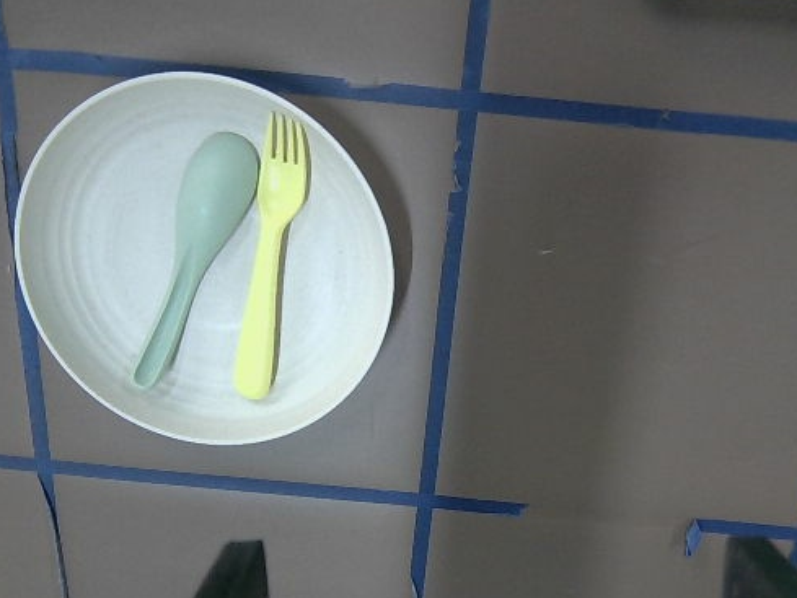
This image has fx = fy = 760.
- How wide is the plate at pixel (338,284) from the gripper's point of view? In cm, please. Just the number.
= 19.8
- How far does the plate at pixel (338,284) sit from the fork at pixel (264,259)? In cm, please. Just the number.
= 4.2
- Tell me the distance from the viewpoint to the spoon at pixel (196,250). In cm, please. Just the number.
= 40.7
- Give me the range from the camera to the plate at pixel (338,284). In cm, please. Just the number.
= 42.4
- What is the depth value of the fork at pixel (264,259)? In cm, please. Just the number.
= 40.9
